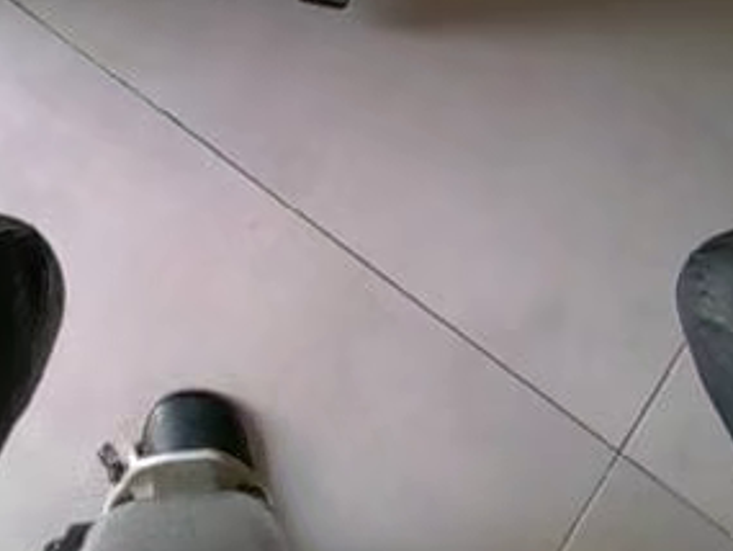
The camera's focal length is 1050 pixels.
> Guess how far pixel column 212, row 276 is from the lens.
27.0 inches
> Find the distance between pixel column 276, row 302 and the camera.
27.4 inches
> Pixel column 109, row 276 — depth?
26.5 inches
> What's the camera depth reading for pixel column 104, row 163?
26.5 inches
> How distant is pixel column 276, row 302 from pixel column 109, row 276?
4.4 inches
